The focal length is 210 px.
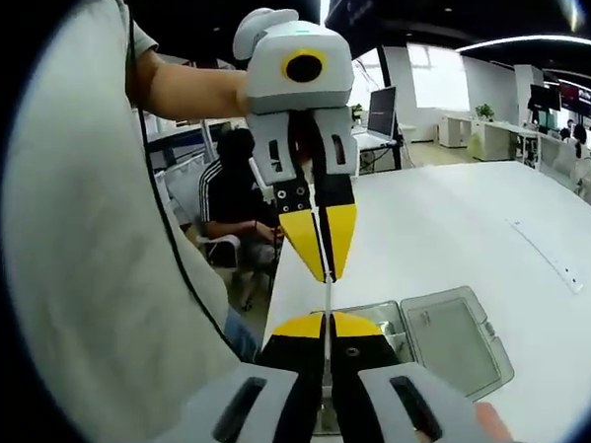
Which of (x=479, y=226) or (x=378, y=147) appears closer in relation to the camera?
(x=479, y=226)

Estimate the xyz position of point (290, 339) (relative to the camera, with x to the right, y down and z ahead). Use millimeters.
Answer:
(-3, 51, 79)

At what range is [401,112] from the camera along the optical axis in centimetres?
366.6

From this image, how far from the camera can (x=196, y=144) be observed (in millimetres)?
2299

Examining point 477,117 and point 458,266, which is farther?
point 477,117

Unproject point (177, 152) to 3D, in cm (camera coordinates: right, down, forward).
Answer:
(-137.9, -77.5, 202.1)

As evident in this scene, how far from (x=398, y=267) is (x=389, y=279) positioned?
35 millimetres

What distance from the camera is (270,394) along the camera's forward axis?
0.147 ft

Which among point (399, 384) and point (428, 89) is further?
point (428, 89)

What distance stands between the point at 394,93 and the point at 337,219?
83.6cm

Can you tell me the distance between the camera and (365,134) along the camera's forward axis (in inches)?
39.33

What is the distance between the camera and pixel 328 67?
0.339ft

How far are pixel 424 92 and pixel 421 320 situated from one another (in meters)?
4.986

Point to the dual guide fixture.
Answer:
[384, 326]

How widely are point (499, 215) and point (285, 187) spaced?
0.567 meters

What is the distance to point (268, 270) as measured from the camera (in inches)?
40.95

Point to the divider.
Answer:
(328,294)

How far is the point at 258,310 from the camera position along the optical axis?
3.945ft

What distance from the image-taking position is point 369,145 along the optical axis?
31.01 inches
